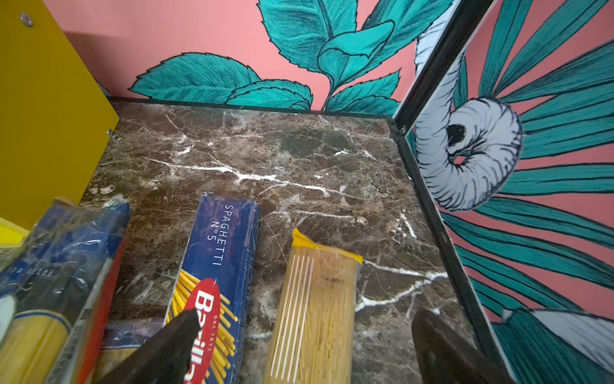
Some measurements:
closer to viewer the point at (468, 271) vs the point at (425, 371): The point at (425, 371)
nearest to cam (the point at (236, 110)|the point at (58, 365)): The point at (58, 365)
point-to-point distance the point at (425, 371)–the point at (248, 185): 28.1 cm
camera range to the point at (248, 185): 31.8 cm
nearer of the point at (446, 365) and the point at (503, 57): The point at (446, 365)
